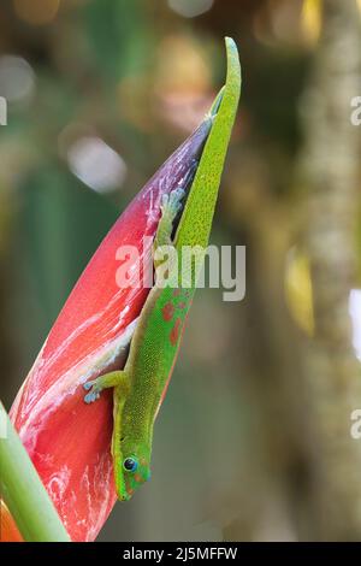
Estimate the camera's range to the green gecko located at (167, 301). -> Roughly 0.358 metres from the viewpoint.
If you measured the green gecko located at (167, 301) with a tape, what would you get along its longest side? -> It measures roughly 0.115 metres.
